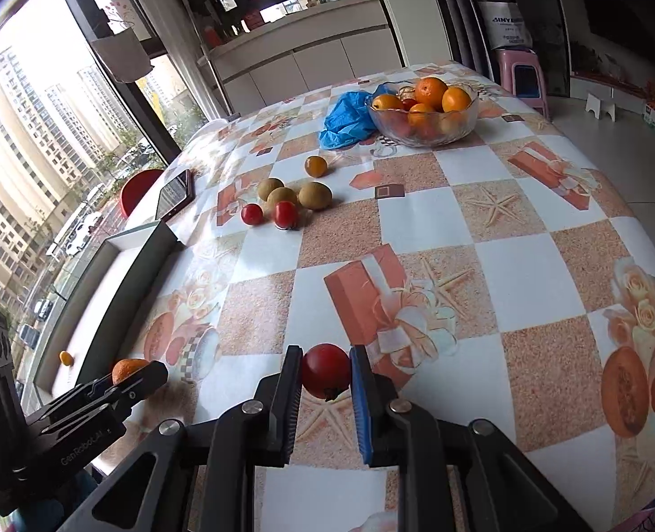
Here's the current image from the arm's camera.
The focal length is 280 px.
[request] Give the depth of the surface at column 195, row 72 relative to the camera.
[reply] I'd estimate 124 centimetres.
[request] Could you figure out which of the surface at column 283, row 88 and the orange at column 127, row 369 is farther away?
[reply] The surface at column 283, row 88 is more distant.
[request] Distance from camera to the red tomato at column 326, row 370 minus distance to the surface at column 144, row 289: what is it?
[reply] Looks like -16 centimetres.
